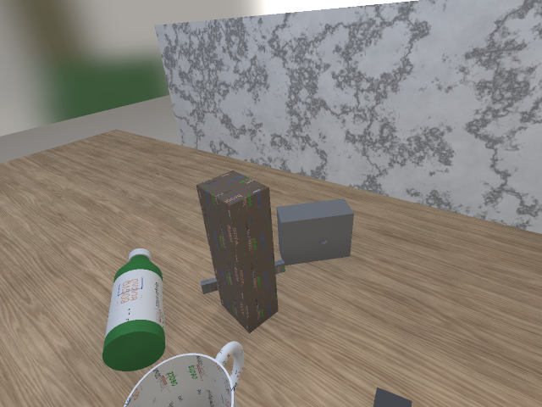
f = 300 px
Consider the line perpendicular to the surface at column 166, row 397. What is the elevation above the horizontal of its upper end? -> 1°
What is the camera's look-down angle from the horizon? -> 31°
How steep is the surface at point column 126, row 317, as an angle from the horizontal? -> 2°
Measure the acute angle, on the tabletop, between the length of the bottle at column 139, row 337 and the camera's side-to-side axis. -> 71°
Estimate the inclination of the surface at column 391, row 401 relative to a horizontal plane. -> 0°
